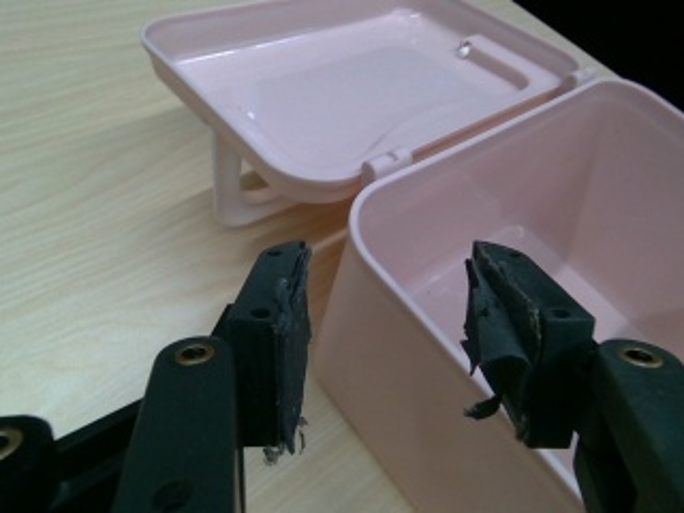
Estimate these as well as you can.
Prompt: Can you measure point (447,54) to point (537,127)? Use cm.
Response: roughly 10.5 cm

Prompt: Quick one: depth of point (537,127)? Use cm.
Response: Its depth is about 23.6 cm.

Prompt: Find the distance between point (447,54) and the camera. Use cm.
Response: That's 31.0 cm.

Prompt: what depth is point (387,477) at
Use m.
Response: About 0.234 m.

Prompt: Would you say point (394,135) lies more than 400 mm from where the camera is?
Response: Nope

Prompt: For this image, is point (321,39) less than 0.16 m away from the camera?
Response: Nope

